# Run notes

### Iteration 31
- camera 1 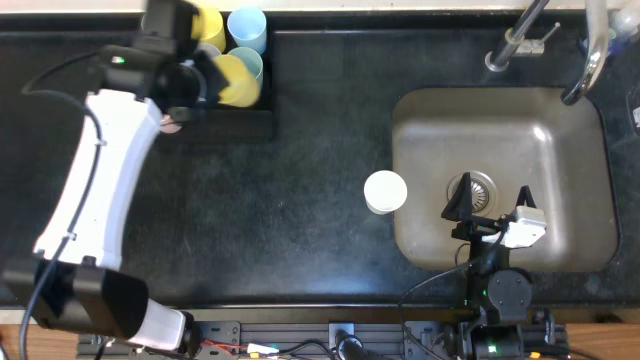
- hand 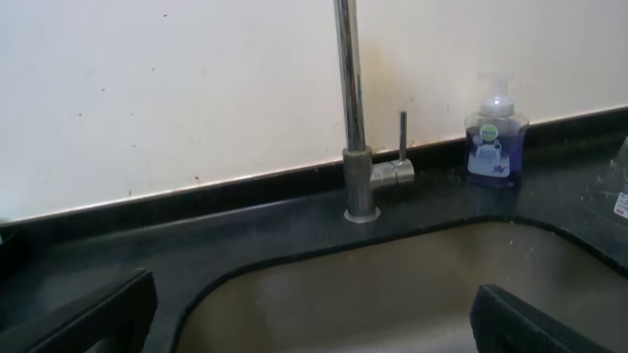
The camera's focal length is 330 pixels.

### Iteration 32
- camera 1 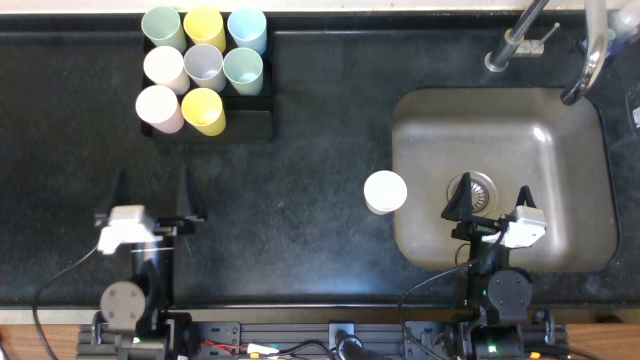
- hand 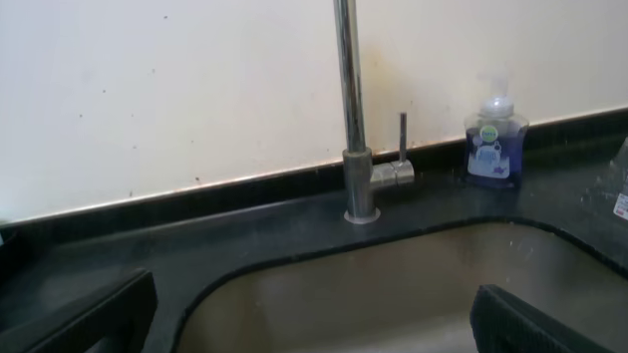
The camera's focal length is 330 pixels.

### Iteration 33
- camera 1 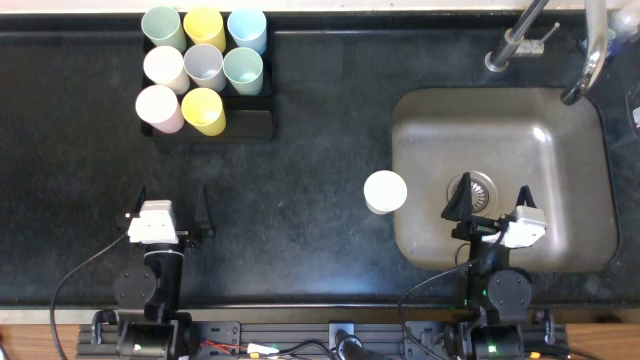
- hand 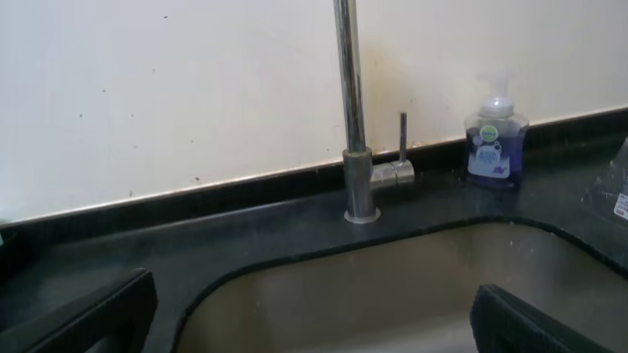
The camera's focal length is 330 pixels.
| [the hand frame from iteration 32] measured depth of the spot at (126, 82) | 429 mm |
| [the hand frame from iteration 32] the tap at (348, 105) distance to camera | 396 mm |
